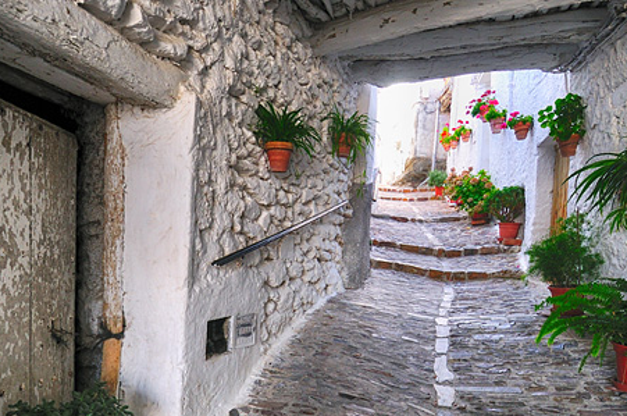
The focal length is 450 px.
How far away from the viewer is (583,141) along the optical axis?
4570 millimetres

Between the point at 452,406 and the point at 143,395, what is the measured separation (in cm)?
189

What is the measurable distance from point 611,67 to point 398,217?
621cm

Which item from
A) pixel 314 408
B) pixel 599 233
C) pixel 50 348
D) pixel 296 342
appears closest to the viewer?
pixel 50 348

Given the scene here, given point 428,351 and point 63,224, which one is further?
point 428,351

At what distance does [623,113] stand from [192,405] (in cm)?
382

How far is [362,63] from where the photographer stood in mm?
4824

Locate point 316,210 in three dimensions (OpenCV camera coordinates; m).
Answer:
(0.01, 0.05, 3.99)

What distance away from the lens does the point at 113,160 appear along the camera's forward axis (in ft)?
7.69

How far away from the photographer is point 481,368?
130 inches

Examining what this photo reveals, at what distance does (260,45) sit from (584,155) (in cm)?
325

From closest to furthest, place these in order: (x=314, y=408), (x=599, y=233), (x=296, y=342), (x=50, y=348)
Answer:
(x=50, y=348) → (x=314, y=408) → (x=296, y=342) → (x=599, y=233)

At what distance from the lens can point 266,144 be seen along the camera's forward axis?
3.07 metres

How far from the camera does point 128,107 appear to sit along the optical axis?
2.35 meters

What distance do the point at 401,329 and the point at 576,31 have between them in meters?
2.79

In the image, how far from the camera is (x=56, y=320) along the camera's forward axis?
2101mm

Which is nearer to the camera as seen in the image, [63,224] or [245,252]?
[63,224]

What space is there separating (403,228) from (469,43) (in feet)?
17.5

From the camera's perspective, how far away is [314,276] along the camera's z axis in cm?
405

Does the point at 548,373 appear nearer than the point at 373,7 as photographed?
Yes

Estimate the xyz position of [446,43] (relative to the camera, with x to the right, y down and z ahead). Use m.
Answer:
(1.10, -1.34, 4.13)

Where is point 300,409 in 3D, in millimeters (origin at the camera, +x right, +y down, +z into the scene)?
(-82, 1251, 2645)

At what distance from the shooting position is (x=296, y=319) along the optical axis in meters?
3.67
